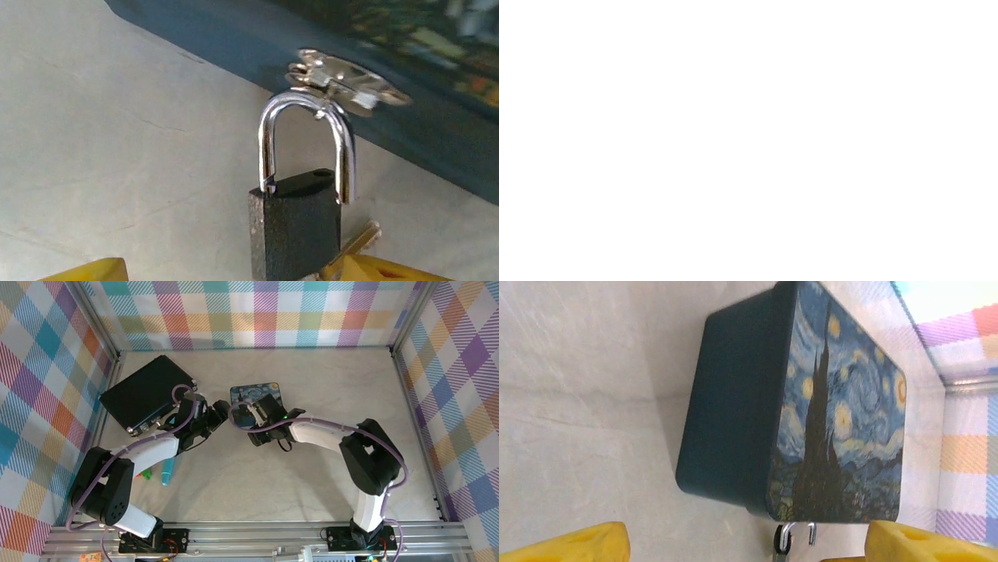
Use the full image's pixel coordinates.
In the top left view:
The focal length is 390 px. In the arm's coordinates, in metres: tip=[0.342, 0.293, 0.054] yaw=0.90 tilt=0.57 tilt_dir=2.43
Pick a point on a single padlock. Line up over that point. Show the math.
Single padlock: at (296, 226)
Spot straight below the gripper: (230, 246)
Offset right in the image ≈ 0.018 m
Offset up in the image ≈ 0.011 m
Image right, in the arm's axes = (cos(yaw), sin(yaw)) = (cos(0.90), sin(0.90)) = (0.622, 0.783)
Image up, in the arm's axes = (-sin(yaw), cos(yaw)) = (-0.783, 0.622)
Move = offset right × image right + offset up × image up = 0.018 × (0.622, 0.783) + 0.011 × (-0.783, 0.622) = (0.003, 0.021) m
New position = tip + move = (0.342, 0.293) + (0.003, 0.021) = (0.345, 0.314) m
Distance to move = √(0.003² + 0.021²) = 0.021 m
Lined up already (within 0.02 m)? 0.021 ≥ 0.02, so no
